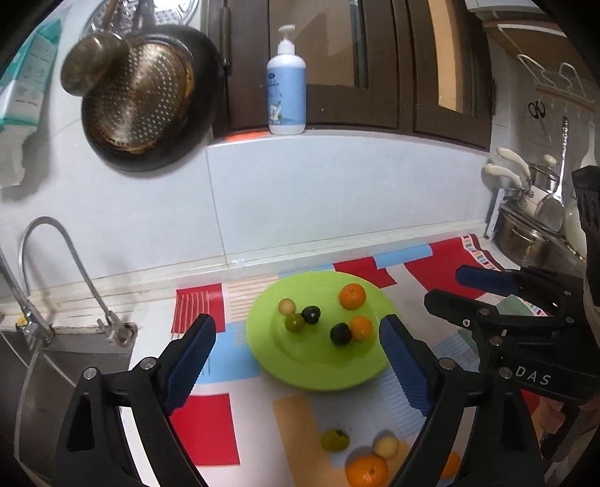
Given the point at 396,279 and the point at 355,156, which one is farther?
the point at 396,279

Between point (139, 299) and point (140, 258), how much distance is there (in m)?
0.087

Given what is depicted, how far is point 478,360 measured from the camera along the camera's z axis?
0.234m

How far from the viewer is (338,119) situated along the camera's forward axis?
36.6 centimetres

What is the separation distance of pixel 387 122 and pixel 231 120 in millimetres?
299

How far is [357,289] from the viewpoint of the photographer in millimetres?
333

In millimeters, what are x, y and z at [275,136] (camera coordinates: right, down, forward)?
(-32, -172, 305)

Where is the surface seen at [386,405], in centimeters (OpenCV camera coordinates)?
(10.4, 17.6, 21.2)

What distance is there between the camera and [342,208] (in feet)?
1.280

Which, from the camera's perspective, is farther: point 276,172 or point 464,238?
point 464,238

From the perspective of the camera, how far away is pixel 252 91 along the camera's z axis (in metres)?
0.306

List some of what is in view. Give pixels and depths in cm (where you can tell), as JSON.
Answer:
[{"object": "pale fruit", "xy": [387, 446]}, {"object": "green plate", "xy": [318, 371], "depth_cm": 25.2}, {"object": "greenish fruit", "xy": [335, 440], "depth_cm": 16.6}, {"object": "patterned mat", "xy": [204, 430], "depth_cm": 18.5}]

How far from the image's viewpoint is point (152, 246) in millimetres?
336

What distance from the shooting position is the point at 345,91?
33.9 cm

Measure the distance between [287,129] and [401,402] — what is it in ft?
1.312

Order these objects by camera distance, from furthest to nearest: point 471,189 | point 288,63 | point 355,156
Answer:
point 471,189 > point 355,156 > point 288,63

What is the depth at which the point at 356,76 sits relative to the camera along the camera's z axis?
337 millimetres

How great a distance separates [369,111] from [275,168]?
230 mm
